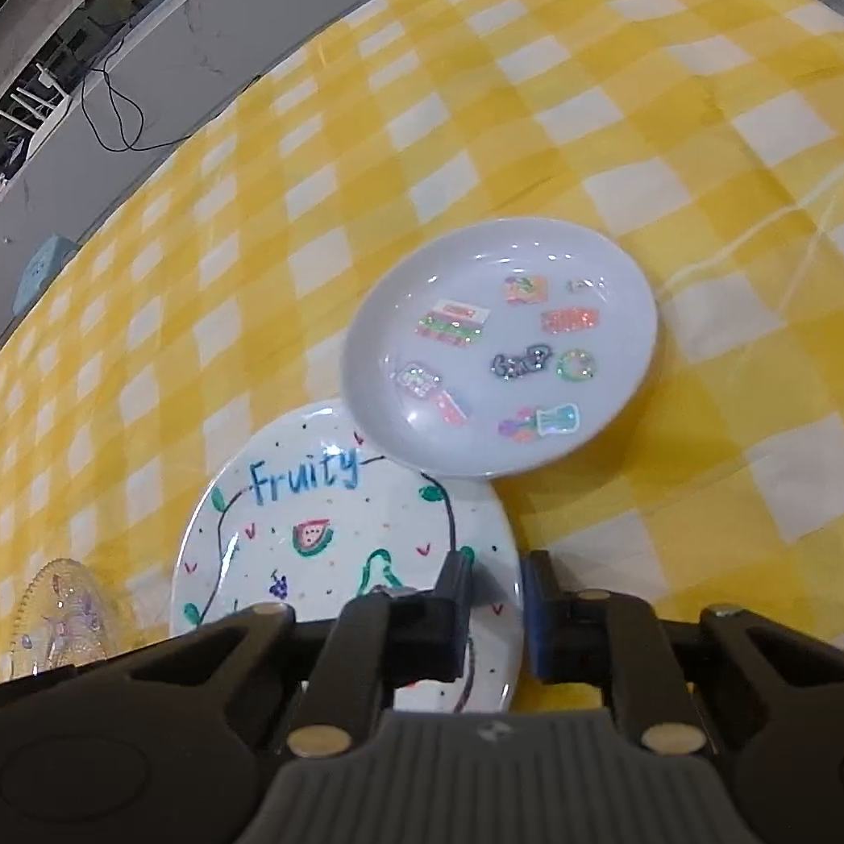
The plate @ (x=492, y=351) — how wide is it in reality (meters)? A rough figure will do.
~0.10 m

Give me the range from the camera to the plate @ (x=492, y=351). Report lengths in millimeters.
~189 mm

